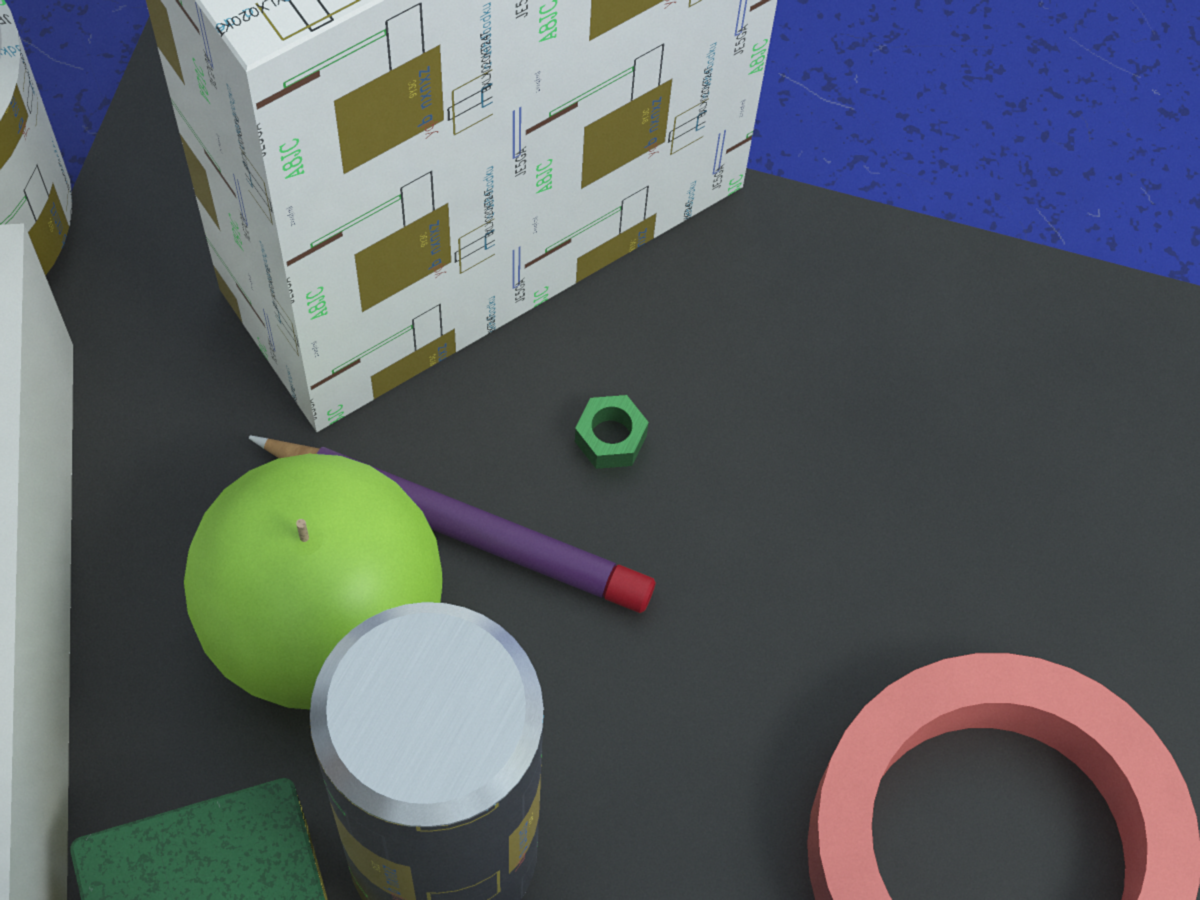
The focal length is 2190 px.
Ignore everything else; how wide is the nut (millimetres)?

Best guess: 22 mm.

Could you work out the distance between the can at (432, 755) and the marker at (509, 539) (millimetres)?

My estimate is 160 mm.

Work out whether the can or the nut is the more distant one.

The more distant is the nut.

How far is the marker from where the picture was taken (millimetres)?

645 mm.

